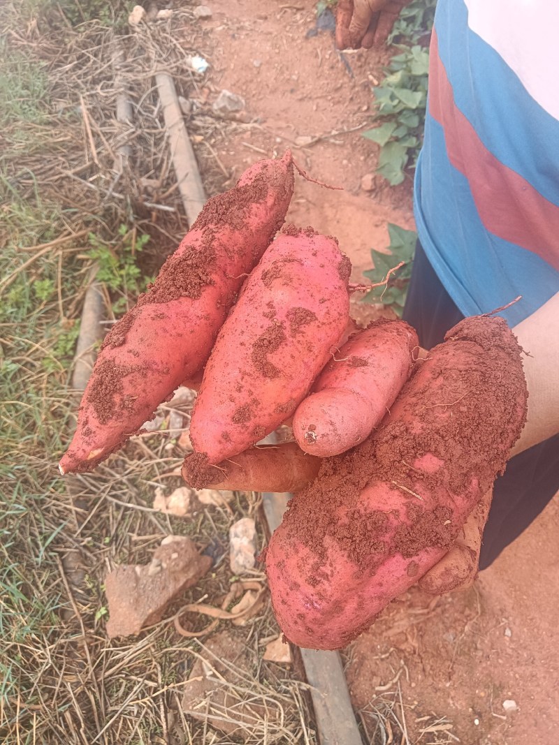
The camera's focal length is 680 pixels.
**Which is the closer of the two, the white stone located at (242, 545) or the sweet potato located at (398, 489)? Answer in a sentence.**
Measured from the camera, the closer of the white stone located at (242, 545) and the sweet potato located at (398, 489) is the sweet potato.

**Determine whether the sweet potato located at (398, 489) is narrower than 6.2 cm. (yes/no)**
no

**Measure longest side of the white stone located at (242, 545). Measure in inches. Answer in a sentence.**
The length of the white stone located at (242, 545) is about 2.2 in.

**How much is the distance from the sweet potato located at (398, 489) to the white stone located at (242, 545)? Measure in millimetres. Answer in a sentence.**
The actual distance between the sweet potato located at (398, 489) and the white stone located at (242, 545) is close to 307 mm.

